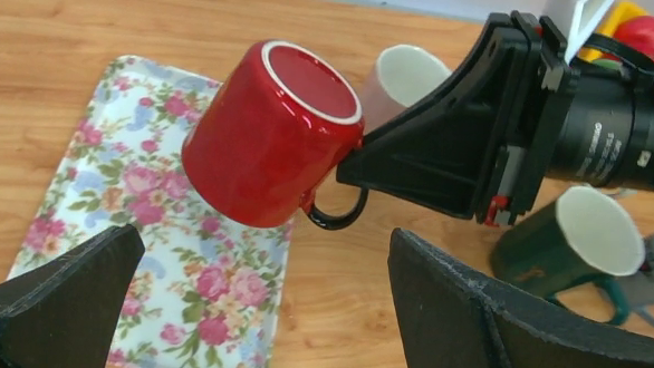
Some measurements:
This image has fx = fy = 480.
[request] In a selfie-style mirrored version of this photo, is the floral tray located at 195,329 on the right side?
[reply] yes
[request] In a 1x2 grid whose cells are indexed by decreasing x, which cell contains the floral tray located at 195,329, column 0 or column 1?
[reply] column 1
